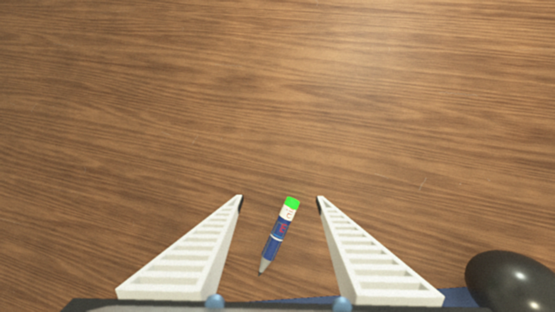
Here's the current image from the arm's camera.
the marker vert. offset from the tool axis, wrist cam:
down: 9.7 cm
left or right from the gripper to the ball:
right
Image vertical correction to aim the jaws at the ball:
down
